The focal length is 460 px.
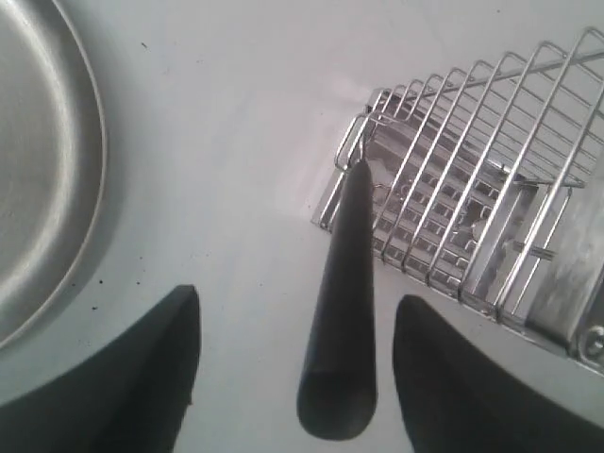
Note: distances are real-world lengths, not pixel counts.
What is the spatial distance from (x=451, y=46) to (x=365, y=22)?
0.216ft

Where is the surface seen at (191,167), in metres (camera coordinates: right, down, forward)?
(-0.066, -0.024, 0.278)

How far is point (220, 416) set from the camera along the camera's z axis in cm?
10.0

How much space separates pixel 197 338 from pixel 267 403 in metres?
0.23

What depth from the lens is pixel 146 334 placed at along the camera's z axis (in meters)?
0.09

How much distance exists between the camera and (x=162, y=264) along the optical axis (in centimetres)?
27.7

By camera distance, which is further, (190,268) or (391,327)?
(190,268)

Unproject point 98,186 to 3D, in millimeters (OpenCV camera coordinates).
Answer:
(-111, -11, 257)

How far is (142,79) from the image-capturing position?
0.27m

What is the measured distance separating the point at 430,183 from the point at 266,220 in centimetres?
11.8

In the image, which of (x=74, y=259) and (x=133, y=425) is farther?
(x=74, y=259)

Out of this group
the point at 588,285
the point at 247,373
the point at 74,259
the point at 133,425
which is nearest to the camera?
the point at 133,425

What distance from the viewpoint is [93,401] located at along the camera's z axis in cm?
6.9

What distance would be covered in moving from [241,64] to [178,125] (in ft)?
0.17

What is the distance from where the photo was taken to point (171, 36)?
268 mm

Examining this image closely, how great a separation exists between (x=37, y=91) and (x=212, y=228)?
119mm

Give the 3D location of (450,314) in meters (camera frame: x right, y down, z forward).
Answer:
(0.109, 0.078, 0.341)

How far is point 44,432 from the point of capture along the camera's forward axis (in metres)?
0.06

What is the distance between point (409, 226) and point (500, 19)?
164 millimetres

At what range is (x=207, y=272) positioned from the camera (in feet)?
0.94

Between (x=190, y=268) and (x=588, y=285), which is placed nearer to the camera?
(x=588, y=285)

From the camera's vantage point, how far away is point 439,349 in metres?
0.09

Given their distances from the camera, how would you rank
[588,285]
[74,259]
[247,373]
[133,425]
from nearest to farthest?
1. [133,425]
2. [588,285]
3. [74,259]
4. [247,373]
